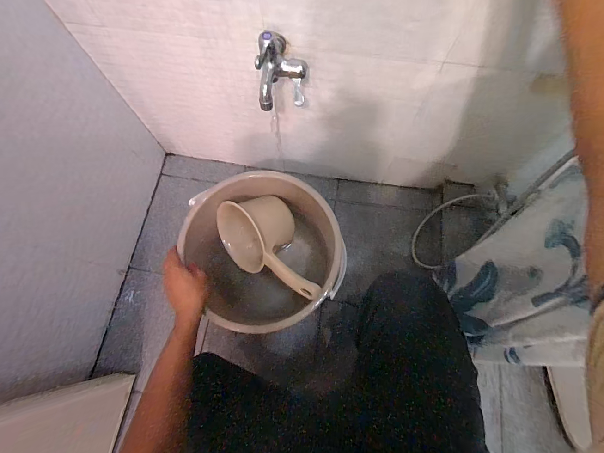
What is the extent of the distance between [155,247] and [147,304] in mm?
153

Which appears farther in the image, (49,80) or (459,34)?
(49,80)

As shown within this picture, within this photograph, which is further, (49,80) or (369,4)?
(49,80)

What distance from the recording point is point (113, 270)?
71.6 cm

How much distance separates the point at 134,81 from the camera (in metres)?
0.635

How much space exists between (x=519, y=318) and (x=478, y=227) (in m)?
0.329

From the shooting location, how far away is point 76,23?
518 mm

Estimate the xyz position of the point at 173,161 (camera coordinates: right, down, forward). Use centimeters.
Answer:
(-38.3, -19.4, 85.7)

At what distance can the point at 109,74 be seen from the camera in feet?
2.020

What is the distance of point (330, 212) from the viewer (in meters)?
0.534

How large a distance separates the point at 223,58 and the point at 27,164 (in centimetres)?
37.5

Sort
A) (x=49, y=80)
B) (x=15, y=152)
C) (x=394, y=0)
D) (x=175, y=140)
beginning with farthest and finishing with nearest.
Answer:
(x=175, y=140)
(x=49, y=80)
(x=15, y=152)
(x=394, y=0)

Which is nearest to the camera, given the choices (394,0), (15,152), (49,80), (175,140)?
(394,0)

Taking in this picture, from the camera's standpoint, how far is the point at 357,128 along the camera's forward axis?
64.8 centimetres

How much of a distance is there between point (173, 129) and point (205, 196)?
351mm

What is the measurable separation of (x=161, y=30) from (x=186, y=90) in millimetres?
139

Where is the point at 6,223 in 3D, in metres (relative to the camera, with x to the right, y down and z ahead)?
(-0.463, -0.005, 0.449)

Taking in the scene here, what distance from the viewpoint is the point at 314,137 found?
704 mm

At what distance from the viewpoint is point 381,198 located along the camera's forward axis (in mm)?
838

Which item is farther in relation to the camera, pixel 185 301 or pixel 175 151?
pixel 175 151

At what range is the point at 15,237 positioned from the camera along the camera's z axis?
0.472 m

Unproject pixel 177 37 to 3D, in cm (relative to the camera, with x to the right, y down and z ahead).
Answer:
(-22.2, -33.5, 50.9)

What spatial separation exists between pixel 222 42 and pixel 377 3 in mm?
262
